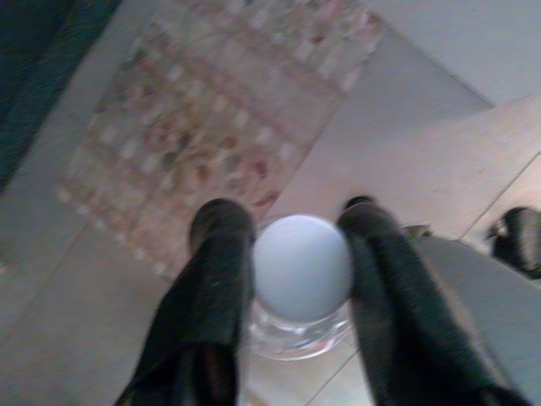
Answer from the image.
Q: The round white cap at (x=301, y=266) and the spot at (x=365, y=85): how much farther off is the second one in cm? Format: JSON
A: {"estimate_cm": 54.0}
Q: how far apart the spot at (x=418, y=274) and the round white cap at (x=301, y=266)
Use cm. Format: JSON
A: {"estimate_cm": 2.9}
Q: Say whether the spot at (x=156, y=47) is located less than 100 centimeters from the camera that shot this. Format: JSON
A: {"estimate": true}
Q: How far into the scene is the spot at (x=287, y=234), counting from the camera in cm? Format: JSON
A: {"estimate_cm": 8.9}
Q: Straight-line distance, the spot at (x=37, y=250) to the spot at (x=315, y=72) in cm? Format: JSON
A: {"estimate_cm": 71.3}
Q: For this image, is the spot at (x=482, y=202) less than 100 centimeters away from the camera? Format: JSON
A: {"estimate": true}
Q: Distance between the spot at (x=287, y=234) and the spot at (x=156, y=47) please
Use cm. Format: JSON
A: {"estimate_cm": 70.6}
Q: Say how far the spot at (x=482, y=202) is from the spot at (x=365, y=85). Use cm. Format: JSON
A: {"estimate_cm": 29.9}
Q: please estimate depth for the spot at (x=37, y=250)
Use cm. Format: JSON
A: {"estimate_cm": 76.6}
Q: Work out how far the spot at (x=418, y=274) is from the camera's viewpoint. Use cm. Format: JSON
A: {"estimate_cm": 6.6}
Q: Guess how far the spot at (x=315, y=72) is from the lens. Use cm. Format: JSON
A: {"estimate_cm": 63.4}
